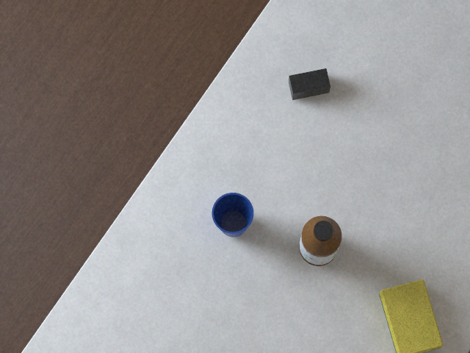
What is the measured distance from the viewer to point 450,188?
6.699ft

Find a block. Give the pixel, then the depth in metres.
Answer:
[309, 84], 2.050 metres

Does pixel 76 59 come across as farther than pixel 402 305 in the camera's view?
Yes

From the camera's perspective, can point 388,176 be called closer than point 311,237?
No

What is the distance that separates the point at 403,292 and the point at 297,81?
0.39 metres

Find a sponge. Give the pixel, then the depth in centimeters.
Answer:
(410, 318), 196.1 centimeters

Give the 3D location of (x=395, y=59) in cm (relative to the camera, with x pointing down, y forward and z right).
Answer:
(-20.1, 209.6, 27.5)

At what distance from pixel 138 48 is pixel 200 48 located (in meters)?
0.14

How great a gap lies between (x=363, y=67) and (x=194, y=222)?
0.39 meters

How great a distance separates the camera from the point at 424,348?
76.76 inches

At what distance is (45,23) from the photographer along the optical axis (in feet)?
9.22

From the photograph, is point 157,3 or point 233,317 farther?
point 157,3

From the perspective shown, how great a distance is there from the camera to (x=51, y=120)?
9.043ft

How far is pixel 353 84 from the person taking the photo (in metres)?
2.09

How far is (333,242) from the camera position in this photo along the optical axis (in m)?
1.90

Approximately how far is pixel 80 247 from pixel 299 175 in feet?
2.61

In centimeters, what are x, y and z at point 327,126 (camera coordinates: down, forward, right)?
(-8.4, 207.0, 15.7)

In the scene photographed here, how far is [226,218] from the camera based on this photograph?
2031 mm

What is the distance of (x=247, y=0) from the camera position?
281.7 cm
